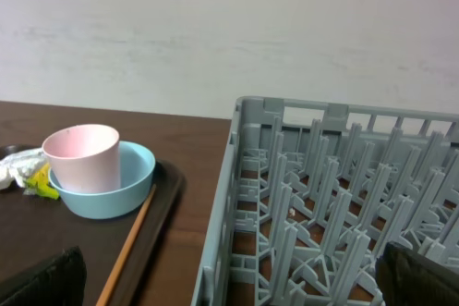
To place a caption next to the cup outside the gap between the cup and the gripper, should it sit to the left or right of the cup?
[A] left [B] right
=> A
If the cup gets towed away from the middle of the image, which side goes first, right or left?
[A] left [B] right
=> A
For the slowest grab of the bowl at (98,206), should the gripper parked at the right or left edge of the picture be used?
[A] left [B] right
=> B
